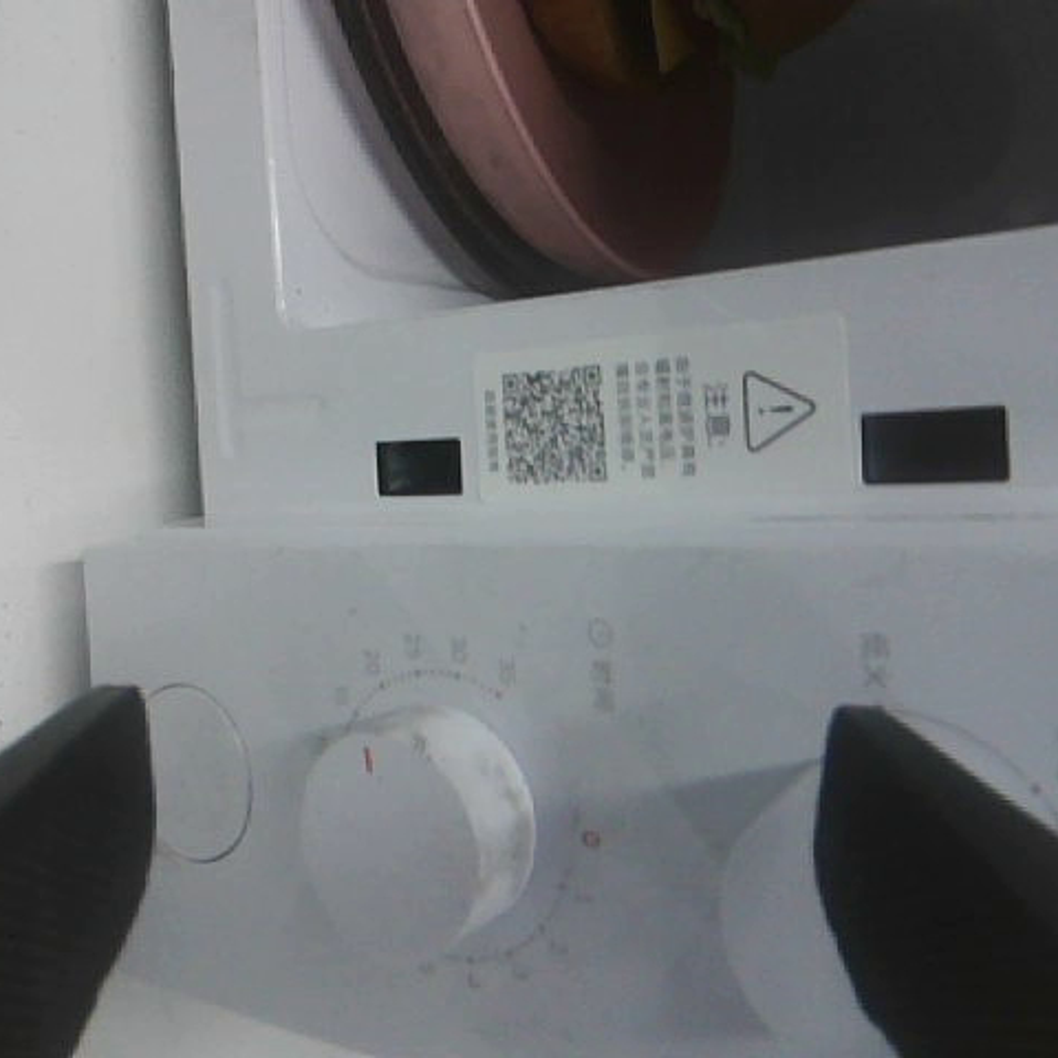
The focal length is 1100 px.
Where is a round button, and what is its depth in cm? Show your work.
Location: (199, 774)
Edges: (194, 688), (209, 860)
Span in the image = √((209 - 194)² + (860 - 688)²) = 173 px
Physical span ≈ 3.5 cm
Depth = focal length × physical span / span in the image = 1100 × 3.5 / 173 = 22.3 cm
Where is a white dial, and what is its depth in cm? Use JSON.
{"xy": [422, 838], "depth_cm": 17.5}
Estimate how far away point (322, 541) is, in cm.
20.7
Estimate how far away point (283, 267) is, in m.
0.253
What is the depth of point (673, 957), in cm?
16.9
